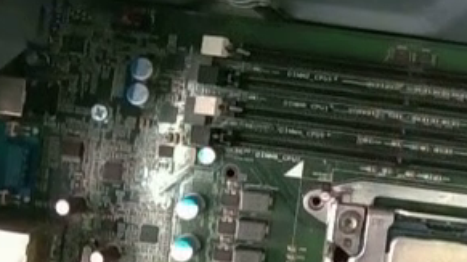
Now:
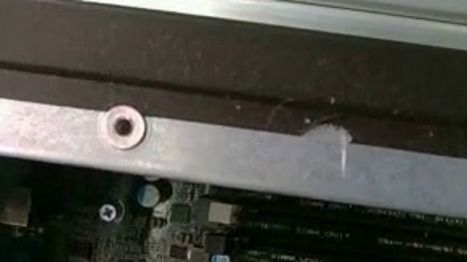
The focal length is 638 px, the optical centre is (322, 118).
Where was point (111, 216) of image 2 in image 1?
[102, 116]
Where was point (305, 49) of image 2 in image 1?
out of view
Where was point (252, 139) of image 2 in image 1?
out of view
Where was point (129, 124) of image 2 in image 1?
out of view
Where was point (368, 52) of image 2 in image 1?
out of view
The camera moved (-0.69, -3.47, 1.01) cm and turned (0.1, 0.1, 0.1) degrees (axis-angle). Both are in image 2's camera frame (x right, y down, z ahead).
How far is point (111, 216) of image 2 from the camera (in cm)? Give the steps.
In image 1: (102, 116)
Lens distortion: small
Corrected for the turn = (102, 116) rotated by (-0.1, -0.1, -0.1) degrees = (101, 117)
Shift in y = 117 − 216 = -99 px
Pixels from centre = 117 − 118 = -1 px
Depth = (focal length × move down − pixels from centre × move ahead) ÷ shift = (638 × (-3.47) − (-1) × 1.01) ÷ (-99) = (-2213.86 − (-1.01)) ÷ (-99) = -2212.85 ÷ (-99) = 22.4 cm
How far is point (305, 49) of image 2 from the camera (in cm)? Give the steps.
In image 1: out of view, so can't triangulate
Estimated depth ≈ 7.1 cm
